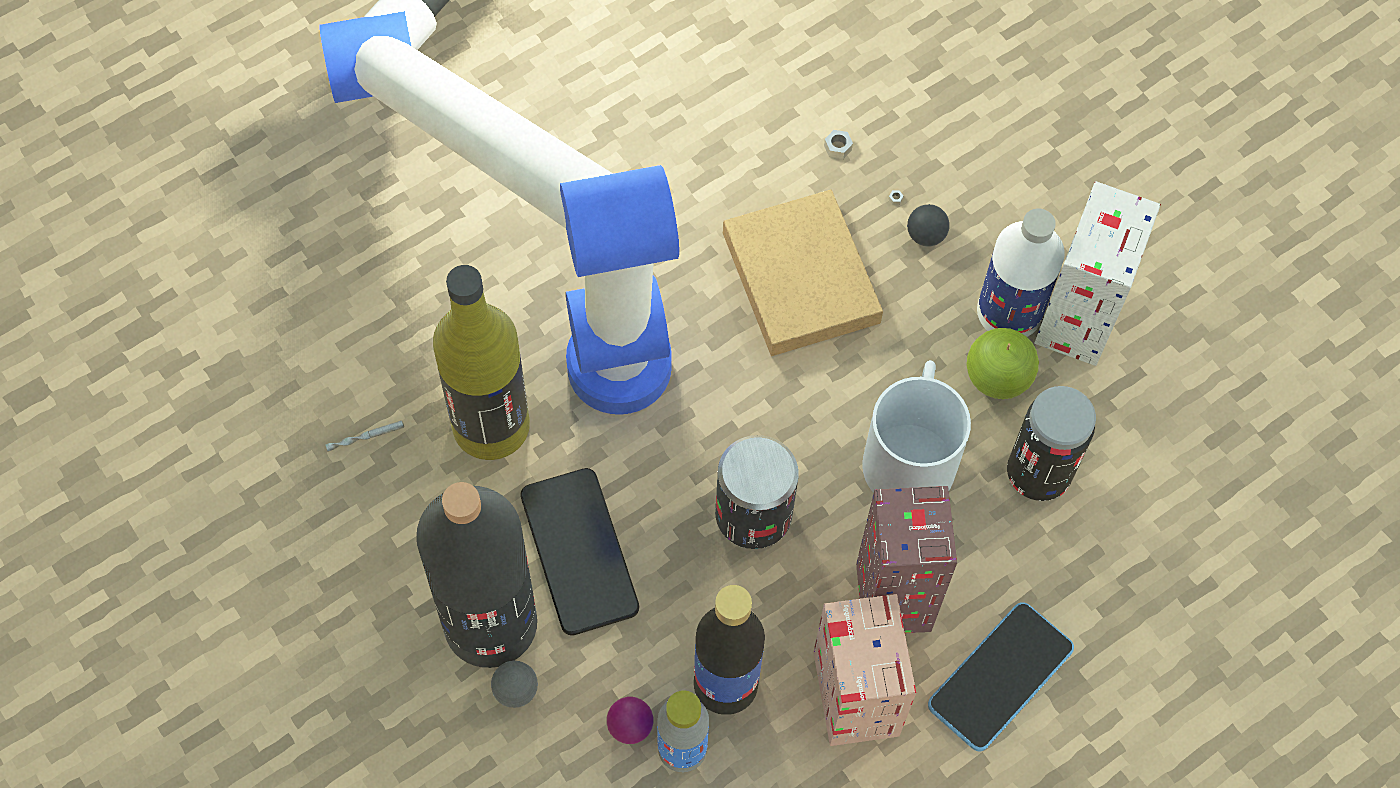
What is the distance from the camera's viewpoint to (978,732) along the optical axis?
1890 mm

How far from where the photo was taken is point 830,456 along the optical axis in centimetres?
201.1

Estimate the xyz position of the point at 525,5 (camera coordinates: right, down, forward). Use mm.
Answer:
(-188, -419, 2226)

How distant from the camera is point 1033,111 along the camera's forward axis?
2180 mm

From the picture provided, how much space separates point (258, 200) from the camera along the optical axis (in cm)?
212.0

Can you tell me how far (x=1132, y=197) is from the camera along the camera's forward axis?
76.49 inches

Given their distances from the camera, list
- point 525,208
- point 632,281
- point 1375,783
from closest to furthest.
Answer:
1. point 632,281
2. point 1375,783
3. point 525,208

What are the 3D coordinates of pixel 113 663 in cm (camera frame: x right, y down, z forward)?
(-54.3, 25.0, 191.2)

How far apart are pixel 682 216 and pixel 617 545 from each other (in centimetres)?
36.8

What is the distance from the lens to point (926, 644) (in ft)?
6.341

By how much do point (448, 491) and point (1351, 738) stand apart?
872mm

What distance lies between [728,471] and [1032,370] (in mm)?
331

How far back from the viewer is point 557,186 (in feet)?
5.683

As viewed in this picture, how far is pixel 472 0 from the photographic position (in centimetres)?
222.7

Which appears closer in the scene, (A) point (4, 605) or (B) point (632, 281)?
(B) point (632, 281)

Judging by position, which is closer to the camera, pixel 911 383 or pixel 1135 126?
pixel 911 383

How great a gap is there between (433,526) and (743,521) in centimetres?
33.5

